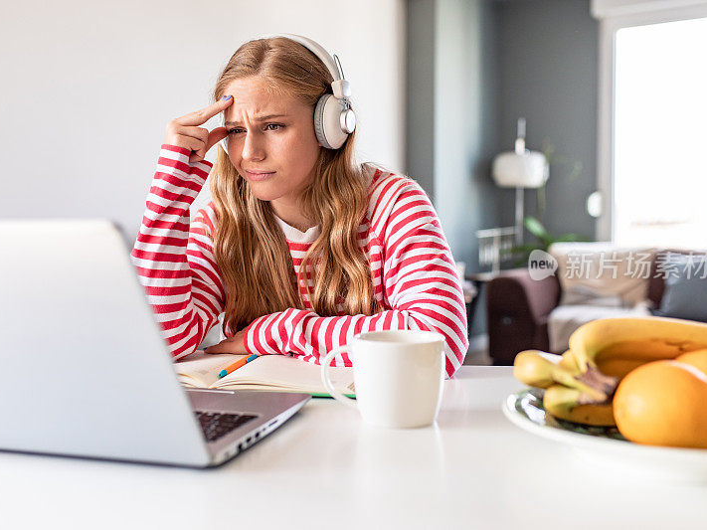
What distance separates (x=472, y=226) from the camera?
4.92 metres

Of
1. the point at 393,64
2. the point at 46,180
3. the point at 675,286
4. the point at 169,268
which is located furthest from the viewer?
the point at 393,64

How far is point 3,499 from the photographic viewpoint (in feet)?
1.77

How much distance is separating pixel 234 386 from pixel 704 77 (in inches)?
176

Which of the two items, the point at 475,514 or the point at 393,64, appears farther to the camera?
the point at 393,64

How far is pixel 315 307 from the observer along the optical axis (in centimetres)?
132

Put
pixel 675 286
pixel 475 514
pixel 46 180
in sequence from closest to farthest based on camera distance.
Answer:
pixel 475 514
pixel 46 180
pixel 675 286

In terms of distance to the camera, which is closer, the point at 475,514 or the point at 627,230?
the point at 475,514

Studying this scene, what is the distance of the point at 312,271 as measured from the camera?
4.44ft

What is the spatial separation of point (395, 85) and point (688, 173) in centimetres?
196

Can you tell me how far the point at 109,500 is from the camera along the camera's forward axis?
1.73ft

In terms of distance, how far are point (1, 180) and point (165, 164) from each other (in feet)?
3.29

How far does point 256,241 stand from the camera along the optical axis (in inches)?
54.9

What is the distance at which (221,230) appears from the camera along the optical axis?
54.6 inches

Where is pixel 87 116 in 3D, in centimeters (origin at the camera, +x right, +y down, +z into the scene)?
(-85, -47, 228)

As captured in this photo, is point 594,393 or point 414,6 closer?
point 594,393

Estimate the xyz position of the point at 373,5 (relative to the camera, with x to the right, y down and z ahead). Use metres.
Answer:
(0.11, -1.45, 4.03)

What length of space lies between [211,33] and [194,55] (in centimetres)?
14

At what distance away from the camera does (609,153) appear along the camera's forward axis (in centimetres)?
483

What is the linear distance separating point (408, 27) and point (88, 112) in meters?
2.60

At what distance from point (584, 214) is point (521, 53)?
123 centimetres

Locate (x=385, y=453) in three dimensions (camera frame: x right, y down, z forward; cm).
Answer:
(3, 16, 62)

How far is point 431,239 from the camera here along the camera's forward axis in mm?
1242
